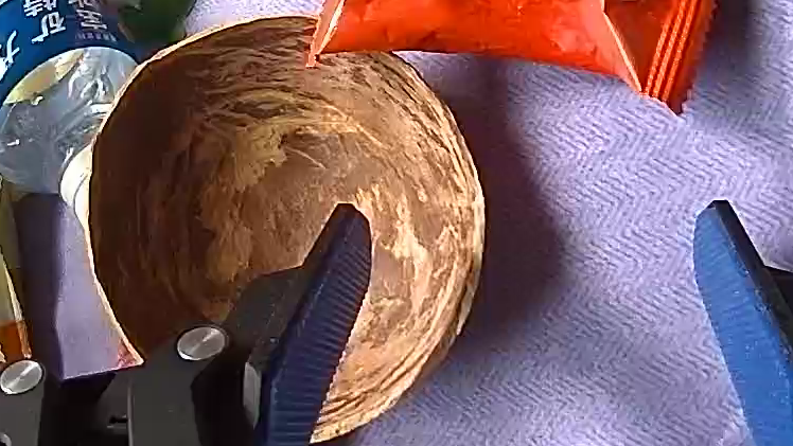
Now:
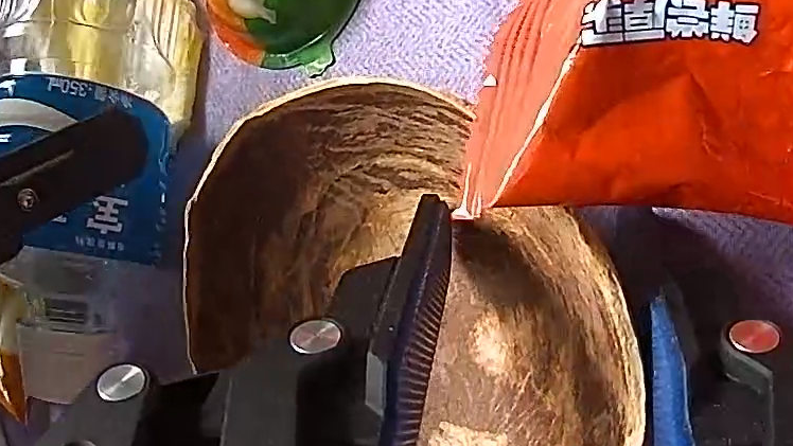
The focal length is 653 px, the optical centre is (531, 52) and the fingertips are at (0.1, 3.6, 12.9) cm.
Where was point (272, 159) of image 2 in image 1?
[156, 106]
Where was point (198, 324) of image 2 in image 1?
[100, 265]
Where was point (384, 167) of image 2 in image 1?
[246, 103]
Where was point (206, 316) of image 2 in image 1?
[105, 257]
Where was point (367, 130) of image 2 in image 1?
[235, 72]
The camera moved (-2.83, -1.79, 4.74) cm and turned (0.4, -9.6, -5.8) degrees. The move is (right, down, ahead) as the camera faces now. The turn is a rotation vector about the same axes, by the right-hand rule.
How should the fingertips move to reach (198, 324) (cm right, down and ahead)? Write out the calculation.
Same point in image 1: (100, 265)
Lens distortion: too large to triangulate
Estimated depth ~ 11.7 cm
Right of the camera ~ -7.1 cm
Down from the camera ~ 5.8 cm
From the fingertips = (right, down, depth) - fingertips = (-7.1, 5.8, 11.7) - (0.1, 3.6, 12.9) = (-7.2, 2.2, -1.2) cm
Would the fingertips close on that exact spot? no
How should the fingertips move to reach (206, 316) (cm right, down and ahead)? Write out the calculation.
Same point in image 1: (105, 257)
Lens distortion: too large to triangulate
Estimated depth ~ 11.9 cm
Right of the camera ~ -7.0 cm
Down from the camera ~ 5.6 cm
From the fingertips = (right, down, depth) - fingertips = (-7.0, 5.6, 11.9) - (0.1, 3.6, 12.9) = (-7.1, 2.0, -1.0) cm
Would the fingertips close on that exact spot? no
